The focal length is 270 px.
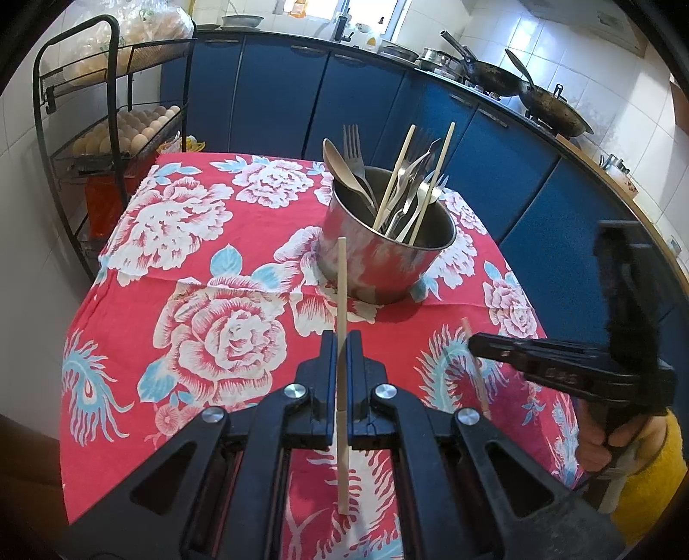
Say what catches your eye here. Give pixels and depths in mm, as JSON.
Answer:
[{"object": "red floral cloth", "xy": [203, 276], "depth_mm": 215}]

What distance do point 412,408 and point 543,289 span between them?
698mm

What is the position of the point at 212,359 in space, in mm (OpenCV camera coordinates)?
(-95, 62, 173)

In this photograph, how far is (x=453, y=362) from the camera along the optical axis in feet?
0.754

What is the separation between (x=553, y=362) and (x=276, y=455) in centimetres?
14.7

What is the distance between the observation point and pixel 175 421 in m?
0.134

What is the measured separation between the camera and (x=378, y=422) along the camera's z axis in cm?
7.0

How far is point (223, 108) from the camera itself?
945 millimetres

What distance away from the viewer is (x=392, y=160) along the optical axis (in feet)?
4.072

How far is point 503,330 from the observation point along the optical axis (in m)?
0.278

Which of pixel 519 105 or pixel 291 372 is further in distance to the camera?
pixel 519 105

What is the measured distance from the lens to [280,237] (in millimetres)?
274

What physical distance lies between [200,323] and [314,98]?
1.195 m

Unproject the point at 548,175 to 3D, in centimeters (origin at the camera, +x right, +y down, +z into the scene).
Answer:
(54.7, -26.0, 49.7)

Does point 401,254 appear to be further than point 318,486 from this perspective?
Yes

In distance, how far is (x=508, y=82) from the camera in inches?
28.72

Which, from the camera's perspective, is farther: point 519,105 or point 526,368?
point 519,105
